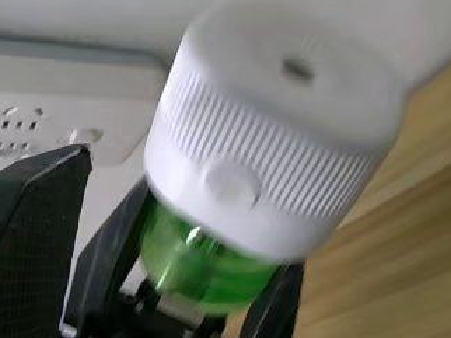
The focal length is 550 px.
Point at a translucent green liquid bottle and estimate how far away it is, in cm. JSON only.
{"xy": [213, 278], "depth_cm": 15.6}
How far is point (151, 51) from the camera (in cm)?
28.0
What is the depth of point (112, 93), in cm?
26.1
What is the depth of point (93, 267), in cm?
17.6
